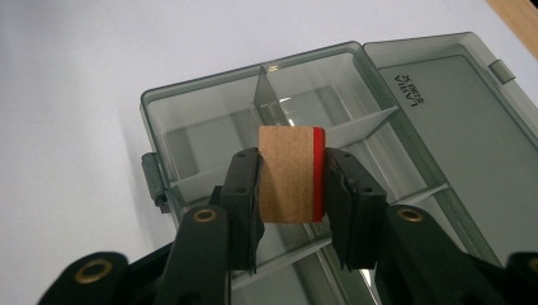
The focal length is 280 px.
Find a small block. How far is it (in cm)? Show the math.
Location: (291, 173)
Endpoints: (291, 126), (291, 223)
Size in pixels = 223 - 126 = 97 px
Actual size ≈ 3.2 cm
Distance from the camera = focal length × actual size / size in pixels = 280 × 3.2 / 97 = 9.2 cm
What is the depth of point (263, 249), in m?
0.15
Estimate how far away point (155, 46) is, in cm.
19.4
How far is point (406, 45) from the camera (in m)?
0.20
